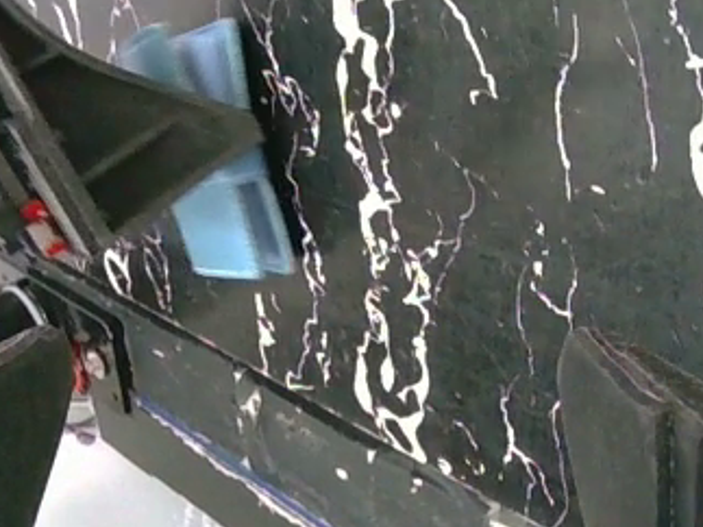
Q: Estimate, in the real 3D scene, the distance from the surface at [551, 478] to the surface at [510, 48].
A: Approximately 149 millimetres.
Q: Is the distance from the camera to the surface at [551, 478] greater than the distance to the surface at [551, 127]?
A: Yes.
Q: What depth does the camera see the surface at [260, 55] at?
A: 336 millimetres, roughly.
